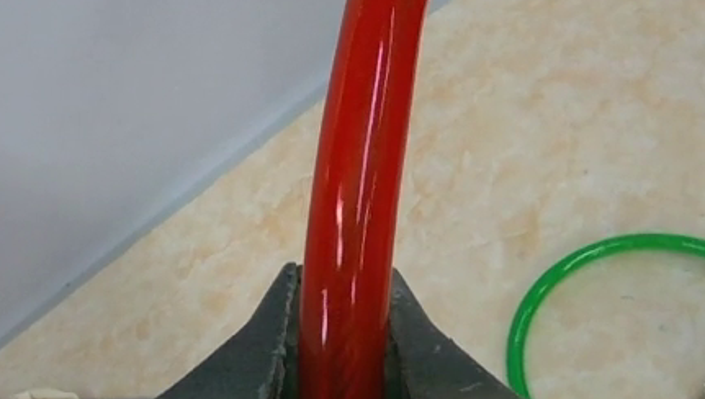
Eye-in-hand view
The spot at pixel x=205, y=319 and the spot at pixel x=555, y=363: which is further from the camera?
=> the spot at pixel x=205, y=319
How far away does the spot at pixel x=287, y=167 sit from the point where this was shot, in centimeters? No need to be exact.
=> ~67 cm
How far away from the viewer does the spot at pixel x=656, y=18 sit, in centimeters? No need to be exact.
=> ~62 cm
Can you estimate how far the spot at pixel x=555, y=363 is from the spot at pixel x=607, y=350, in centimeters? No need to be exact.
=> ~4 cm
